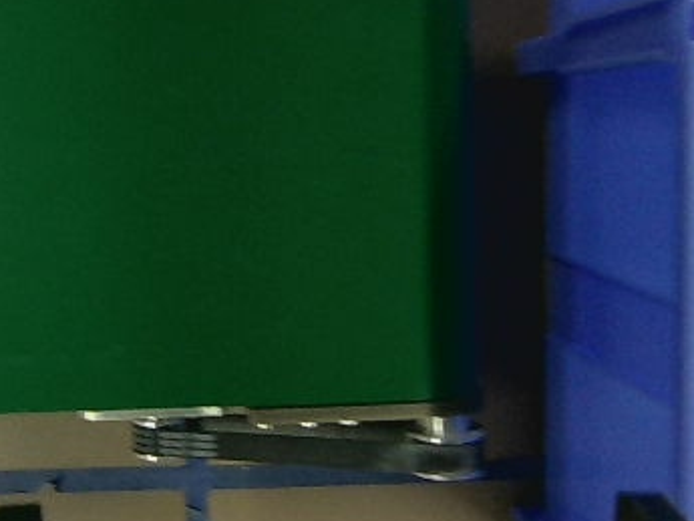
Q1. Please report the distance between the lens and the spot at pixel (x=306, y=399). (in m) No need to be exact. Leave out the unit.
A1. 0.31

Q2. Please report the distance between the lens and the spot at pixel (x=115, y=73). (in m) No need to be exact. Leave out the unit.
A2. 0.29

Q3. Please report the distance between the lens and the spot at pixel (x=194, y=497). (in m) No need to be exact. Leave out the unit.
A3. 0.39

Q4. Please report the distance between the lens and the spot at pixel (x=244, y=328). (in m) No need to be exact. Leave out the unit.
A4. 0.31

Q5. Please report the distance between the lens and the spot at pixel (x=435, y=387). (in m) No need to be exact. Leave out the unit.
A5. 0.32

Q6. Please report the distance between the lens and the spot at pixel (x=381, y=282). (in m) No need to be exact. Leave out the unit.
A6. 0.31

